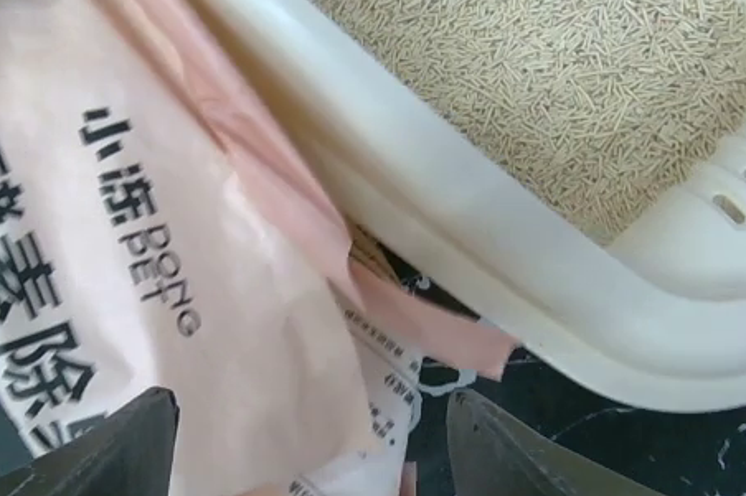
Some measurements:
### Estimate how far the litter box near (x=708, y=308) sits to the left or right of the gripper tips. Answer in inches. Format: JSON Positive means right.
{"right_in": 4.7}

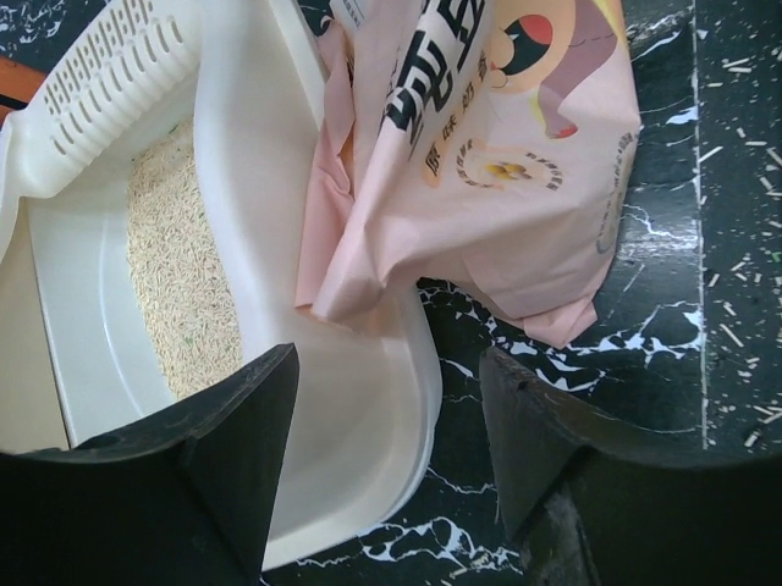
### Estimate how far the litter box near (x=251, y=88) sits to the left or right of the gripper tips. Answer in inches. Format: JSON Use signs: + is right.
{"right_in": -2.4}

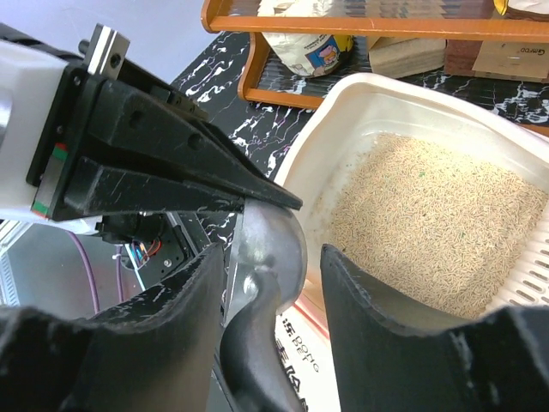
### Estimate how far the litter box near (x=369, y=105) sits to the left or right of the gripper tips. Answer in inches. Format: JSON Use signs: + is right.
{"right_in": 5.2}

